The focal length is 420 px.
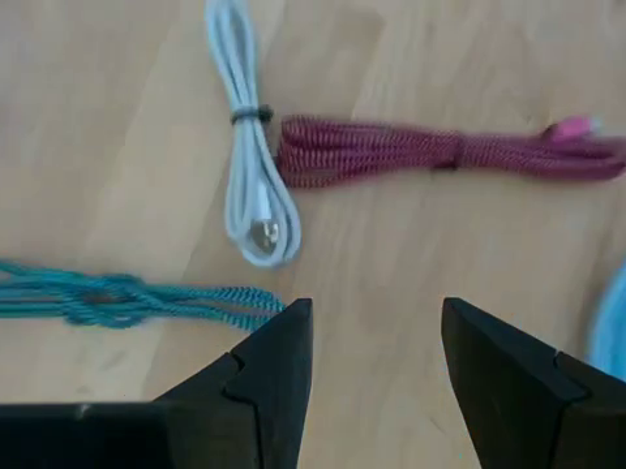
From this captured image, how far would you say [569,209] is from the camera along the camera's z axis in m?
0.203

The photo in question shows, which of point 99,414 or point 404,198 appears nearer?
point 99,414

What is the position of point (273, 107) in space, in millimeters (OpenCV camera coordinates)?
(-18, -60, 202)

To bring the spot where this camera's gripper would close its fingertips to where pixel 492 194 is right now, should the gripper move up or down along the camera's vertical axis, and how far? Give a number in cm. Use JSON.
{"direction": "up", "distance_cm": 4.0}

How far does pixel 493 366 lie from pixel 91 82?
0.679 ft

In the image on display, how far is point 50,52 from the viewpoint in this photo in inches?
7.92

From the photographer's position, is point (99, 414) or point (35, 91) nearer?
point (99, 414)

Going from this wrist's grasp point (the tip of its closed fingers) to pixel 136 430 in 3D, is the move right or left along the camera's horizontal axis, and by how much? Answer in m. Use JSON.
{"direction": "left", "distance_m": 0.032}

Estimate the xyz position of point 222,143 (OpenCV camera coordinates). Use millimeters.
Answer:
(-42, -42, 200)

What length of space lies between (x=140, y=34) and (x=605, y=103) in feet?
0.767

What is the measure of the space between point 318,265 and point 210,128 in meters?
0.082

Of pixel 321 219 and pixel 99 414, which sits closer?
pixel 99 414

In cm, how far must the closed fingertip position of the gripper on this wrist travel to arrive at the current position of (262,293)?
8.9

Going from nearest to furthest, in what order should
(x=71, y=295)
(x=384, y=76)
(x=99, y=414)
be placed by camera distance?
(x=99, y=414)
(x=71, y=295)
(x=384, y=76)

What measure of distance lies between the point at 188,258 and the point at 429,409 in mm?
131

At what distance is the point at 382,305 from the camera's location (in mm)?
196

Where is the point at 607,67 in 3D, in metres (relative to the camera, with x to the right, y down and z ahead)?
(0.153, -0.087, 0.210)

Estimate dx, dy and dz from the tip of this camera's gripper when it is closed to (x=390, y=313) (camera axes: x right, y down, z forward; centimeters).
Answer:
(2.0, 1.7, 8.7)

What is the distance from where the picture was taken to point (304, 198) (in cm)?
19.9

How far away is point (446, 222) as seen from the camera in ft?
0.657

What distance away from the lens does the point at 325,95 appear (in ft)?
0.669

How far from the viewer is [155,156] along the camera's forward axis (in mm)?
199

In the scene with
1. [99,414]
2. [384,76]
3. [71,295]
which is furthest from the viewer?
[384,76]

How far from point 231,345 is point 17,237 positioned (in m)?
0.106

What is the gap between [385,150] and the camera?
0.635 feet

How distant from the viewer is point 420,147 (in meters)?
0.194

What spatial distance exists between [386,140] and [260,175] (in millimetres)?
60
